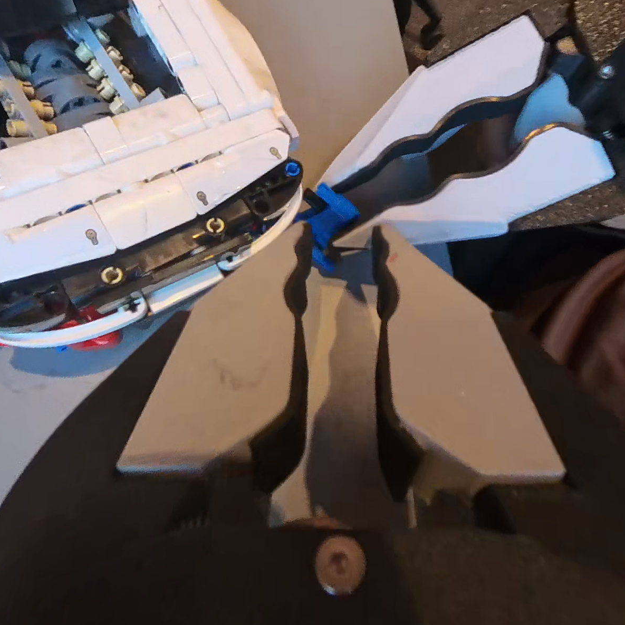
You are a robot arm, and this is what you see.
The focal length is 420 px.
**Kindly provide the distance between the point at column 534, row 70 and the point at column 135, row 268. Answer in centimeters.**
14.9 centimeters

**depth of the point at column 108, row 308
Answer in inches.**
5.0 inches

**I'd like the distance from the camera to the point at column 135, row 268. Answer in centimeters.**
12.7 centimeters

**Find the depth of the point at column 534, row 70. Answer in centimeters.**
13.7 centimeters

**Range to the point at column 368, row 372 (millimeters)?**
176 millimeters

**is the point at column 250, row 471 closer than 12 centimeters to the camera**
yes

